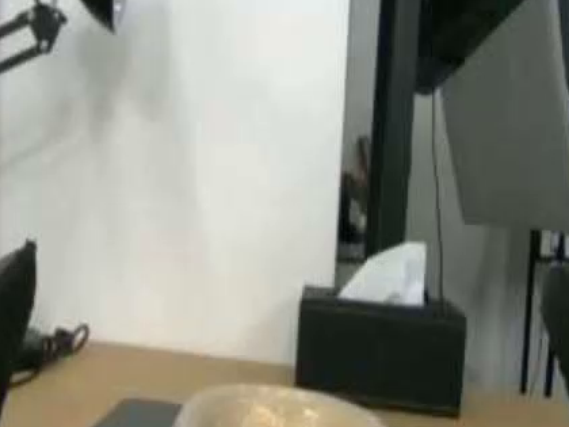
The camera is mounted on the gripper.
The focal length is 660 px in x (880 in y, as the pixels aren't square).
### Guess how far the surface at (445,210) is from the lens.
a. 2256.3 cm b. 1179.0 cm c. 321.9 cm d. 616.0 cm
c

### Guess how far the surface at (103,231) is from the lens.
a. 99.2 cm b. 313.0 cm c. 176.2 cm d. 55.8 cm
a

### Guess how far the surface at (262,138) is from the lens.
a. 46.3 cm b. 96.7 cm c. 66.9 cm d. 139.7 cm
b

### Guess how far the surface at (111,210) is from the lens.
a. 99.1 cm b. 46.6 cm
a

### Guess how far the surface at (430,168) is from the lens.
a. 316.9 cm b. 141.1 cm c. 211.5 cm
a

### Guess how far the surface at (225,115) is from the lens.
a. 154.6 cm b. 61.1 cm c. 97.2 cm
c

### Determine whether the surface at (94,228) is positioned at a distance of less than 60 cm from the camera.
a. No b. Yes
a

